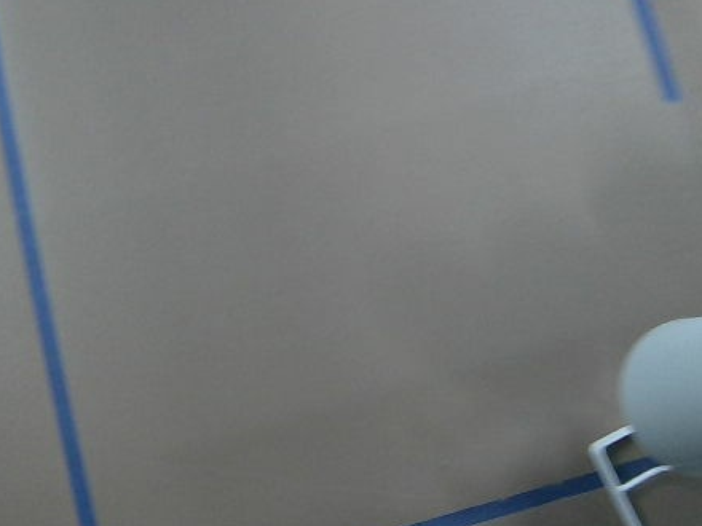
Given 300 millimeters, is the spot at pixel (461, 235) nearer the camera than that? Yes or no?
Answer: no
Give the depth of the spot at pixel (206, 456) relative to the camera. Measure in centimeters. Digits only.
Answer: 42.4
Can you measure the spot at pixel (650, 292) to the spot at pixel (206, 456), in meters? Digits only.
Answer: 0.280
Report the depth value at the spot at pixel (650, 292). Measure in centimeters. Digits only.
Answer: 44.9
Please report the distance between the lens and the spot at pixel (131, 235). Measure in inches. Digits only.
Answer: 17.5
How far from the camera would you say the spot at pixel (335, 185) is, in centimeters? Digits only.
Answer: 45.4
